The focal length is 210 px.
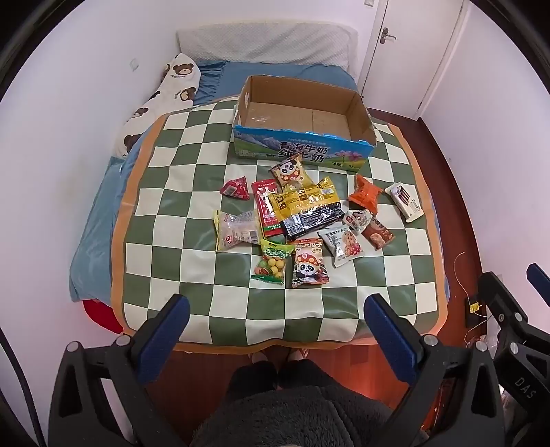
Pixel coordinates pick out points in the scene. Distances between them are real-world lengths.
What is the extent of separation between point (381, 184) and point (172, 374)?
139.7 centimetres

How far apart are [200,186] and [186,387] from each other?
1.16 metres

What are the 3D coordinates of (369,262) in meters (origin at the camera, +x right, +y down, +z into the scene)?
(0.220, 0.069, 0.464)

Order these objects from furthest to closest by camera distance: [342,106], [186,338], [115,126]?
[115,126], [342,106], [186,338]

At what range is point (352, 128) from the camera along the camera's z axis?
0.57 metres

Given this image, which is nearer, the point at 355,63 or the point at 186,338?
the point at 186,338

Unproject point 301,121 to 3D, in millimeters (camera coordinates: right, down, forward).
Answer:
(78, -347, 585)

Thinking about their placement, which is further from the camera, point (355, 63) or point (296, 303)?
point (355, 63)

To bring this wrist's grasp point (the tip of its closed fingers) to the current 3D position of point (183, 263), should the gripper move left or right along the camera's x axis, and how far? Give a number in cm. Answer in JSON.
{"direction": "left", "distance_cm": 21.1}

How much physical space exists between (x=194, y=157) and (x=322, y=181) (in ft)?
1.13

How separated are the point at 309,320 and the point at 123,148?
1.21 metres

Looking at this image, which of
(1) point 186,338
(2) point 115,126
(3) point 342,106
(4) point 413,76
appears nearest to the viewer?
(1) point 186,338

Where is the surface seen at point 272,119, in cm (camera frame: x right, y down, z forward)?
(-1.5, -34.5, 57.5)

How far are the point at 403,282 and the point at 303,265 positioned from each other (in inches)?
10.06

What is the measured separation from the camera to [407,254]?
0.47 meters

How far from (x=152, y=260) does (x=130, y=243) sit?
8.0 cm

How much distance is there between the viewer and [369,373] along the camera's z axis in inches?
39.06

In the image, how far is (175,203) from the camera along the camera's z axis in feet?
1.57

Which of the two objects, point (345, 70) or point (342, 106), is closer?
point (342, 106)

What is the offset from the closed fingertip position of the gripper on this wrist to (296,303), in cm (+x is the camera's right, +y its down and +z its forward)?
(4.2, 11.3, 29.7)

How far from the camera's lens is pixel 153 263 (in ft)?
1.43

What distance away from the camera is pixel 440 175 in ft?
5.26

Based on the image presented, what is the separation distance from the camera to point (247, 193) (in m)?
0.50

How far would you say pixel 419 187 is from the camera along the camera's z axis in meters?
0.54

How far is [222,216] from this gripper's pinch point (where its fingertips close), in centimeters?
35.2

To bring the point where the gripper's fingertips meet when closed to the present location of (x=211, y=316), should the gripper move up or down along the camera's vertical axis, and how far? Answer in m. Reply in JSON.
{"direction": "down", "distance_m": 0.143}

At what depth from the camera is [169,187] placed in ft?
1.60
